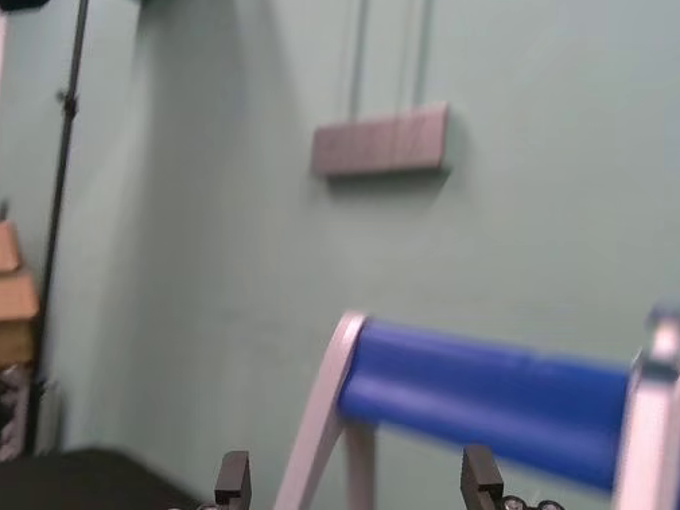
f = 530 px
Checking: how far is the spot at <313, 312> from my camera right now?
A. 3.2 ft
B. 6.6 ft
A.
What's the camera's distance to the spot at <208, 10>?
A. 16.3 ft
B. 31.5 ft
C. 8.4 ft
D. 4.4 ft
D.
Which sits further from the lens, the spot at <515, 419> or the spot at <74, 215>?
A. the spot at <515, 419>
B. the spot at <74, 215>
B.
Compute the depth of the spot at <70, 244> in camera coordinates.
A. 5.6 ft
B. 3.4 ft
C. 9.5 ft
A.
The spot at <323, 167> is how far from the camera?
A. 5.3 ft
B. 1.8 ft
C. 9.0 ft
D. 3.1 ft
D.
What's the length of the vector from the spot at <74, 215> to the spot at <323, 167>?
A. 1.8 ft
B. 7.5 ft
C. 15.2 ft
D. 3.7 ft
D.
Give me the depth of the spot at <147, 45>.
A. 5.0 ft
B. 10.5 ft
A.
